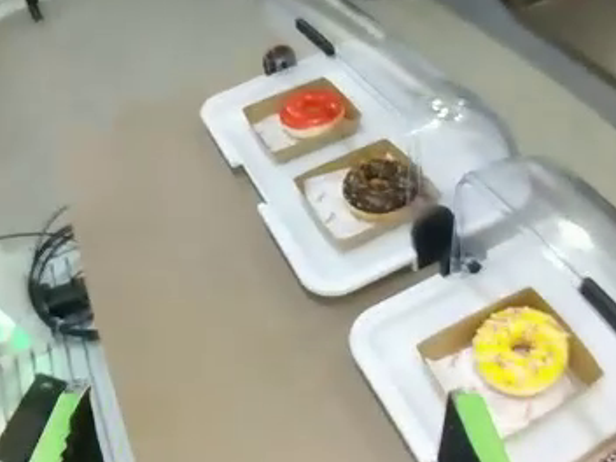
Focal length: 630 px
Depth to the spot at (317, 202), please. 81.0 cm
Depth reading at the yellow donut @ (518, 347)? 59.7 cm
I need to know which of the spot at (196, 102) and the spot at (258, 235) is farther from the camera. the spot at (196, 102)
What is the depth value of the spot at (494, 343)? 60.1 cm
